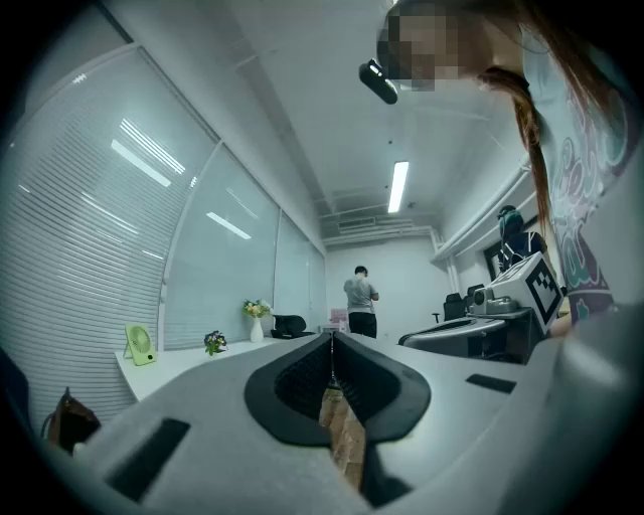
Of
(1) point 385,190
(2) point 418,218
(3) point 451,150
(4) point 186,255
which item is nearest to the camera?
(4) point 186,255

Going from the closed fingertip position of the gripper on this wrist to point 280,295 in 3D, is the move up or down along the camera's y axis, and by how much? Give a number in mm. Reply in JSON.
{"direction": "down", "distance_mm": 377}

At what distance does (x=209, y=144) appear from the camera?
0.86 metres

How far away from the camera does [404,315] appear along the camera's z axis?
3.17m

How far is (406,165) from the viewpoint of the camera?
5.820ft

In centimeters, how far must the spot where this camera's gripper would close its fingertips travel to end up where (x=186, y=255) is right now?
105.9

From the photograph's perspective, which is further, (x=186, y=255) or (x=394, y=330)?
(x=394, y=330)

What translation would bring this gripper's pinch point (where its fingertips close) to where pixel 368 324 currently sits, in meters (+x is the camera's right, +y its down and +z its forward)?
(0.634, 0.978, 2.117)

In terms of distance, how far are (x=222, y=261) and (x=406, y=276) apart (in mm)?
3671

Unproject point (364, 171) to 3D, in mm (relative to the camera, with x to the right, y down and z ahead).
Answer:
(700, -1653, 2602)

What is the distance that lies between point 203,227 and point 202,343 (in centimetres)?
76.3

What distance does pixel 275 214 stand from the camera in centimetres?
182.8

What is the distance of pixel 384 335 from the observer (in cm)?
311.9

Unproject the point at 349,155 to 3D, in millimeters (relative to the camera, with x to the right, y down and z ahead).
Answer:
(374, -1763, 2283)

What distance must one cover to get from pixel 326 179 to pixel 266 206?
5.357 feet

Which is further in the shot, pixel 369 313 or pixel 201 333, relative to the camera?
pixel 369 313

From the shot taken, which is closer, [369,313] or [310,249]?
[369,313]

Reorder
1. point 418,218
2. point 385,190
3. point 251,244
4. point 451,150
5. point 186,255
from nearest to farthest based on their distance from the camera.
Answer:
point 186,255, point 251,244, point 451,150, point 385,190, point 418,218

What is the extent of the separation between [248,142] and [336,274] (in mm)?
3264

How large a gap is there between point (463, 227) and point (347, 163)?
2269 millimetres

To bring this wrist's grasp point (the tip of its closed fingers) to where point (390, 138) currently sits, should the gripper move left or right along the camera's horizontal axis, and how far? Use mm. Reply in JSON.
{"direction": "right", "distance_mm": 997}

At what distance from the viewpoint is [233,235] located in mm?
1143

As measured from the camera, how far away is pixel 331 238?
12.595 feet

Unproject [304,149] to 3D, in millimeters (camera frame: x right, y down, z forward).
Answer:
(-377, -1775, 2137)

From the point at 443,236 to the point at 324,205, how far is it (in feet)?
9.97

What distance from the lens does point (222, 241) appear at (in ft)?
3.36

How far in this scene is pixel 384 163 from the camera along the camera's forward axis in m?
2.41
